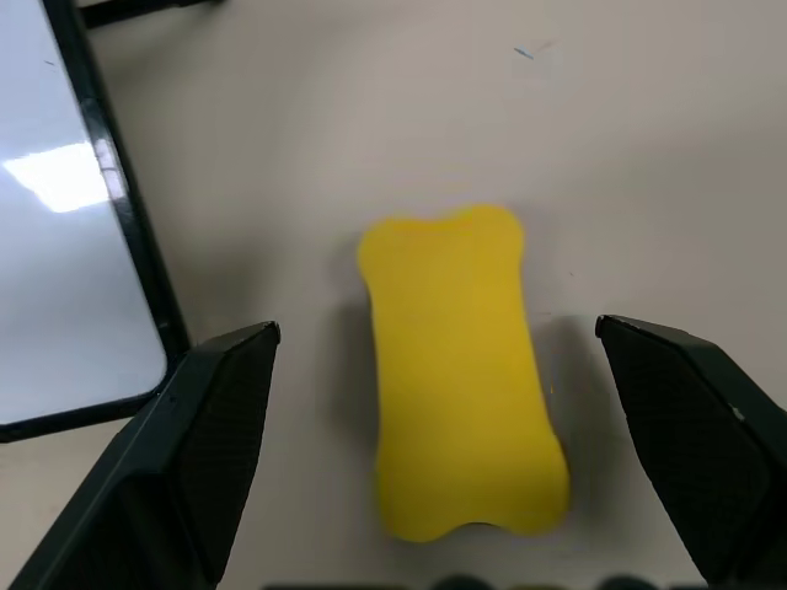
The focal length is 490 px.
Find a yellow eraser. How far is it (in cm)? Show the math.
Pixel: (469, 451)
Opposite edges: (450, 215), (476, 521)
Apparent span = √((476 − 450)² + (521 − 215)²) = 307 px
Actual span ≈ 6.1 cm
Depth = focal length × actual span / apparent span = 490 × 6.1 / 307 = 9.7 cm
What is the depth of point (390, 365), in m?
0.10
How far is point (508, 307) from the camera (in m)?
0.10
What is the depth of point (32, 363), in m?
0.09
